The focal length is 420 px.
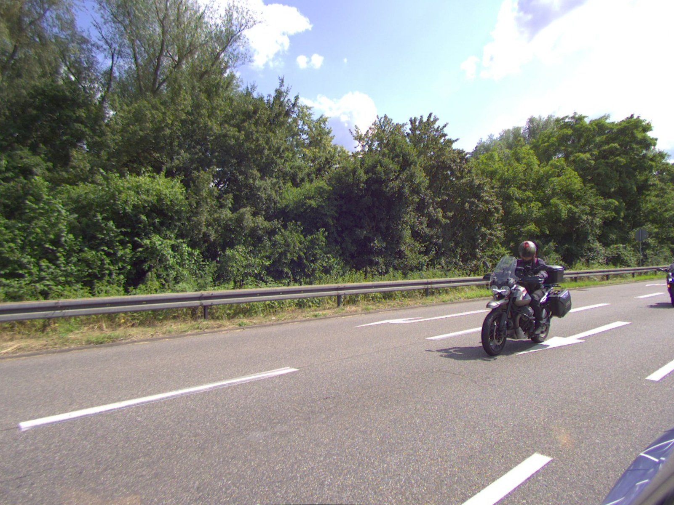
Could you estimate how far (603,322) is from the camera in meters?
9.32

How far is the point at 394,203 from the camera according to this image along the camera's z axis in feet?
59.6

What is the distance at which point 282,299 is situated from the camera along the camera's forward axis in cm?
1076

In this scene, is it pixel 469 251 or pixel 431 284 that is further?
pixel 469 251

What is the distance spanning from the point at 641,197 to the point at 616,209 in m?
6.64

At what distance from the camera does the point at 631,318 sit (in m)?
9.93

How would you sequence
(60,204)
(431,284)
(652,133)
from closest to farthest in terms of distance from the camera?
(60,204)
(431,284)
(652,133)

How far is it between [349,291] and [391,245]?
6.85 m

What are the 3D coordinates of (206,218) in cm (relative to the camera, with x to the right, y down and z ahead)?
(-448, -111, 1413)

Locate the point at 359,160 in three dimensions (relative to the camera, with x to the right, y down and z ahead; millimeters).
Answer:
(843, -3405, 16140)

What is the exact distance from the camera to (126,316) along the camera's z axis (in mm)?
8942

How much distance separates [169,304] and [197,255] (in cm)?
598

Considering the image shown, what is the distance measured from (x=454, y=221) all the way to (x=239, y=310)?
1540 cm

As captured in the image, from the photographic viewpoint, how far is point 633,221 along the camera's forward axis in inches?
1788

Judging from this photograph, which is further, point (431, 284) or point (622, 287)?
point (622, 287)

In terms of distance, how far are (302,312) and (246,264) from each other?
4123mm

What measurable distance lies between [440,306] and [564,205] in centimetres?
1992

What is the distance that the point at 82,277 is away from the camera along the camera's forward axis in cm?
1063

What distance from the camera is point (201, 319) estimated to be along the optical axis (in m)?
9.12

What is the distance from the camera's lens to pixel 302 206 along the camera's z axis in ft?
54.4

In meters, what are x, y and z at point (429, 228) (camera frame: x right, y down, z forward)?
(4.54, -1.14, 20.95)

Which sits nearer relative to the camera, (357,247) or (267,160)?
(357,247)

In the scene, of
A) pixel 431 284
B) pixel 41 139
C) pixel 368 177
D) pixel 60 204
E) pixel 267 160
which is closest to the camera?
pixel 60 204
